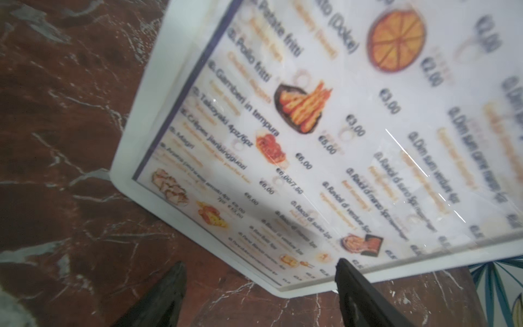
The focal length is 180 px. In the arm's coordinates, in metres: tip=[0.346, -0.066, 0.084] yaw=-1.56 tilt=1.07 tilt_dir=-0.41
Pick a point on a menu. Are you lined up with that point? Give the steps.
Menu: at (336, 142)
Going straight down, the gripper lands at: (208, 264)
Error right in the image ≈ 0.002 m
Error up in the image ≈ 0.046 m
Image right, in the arm's axes = (cos(yaw), sin(yaw)) = (cos(-1.56), sin(-1.56)) = (0.011, -1.000)
Image up, in the arm's axes = (-sin(yaw), cos(yaw)) = (1.000, 0.011)
Move = error right * image right + error up * image up = 0.002 * (0.011, -1.000) + 0.046 * (1.000, 0.011) = (0.046, -0.001) m
Target = tip + move = (0.346, -0.066) + (0.046, -0.001) = (0.392, -0.067) m
Length of the move = sqrt(0.046^2 + (-0.001)^2) = 0.046 m
Lined up (within 0.02 m)? 0.046 >= 0.02, so no
